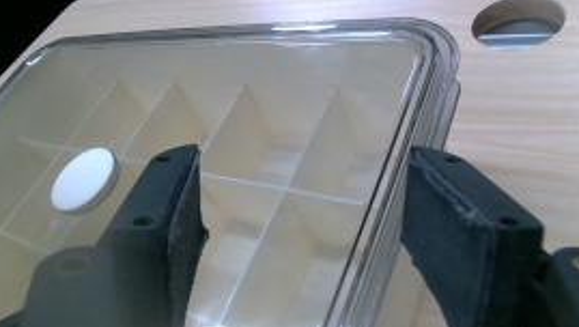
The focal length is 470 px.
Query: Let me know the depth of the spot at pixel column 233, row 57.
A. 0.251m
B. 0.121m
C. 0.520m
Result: A
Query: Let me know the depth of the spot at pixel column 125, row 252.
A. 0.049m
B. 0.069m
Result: B
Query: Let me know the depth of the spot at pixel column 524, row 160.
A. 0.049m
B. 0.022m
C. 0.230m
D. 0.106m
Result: C
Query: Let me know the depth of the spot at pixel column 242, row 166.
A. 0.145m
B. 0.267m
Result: B
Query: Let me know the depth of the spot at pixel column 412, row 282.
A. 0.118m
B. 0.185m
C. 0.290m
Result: B
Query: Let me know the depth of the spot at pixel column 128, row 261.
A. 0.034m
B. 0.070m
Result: B
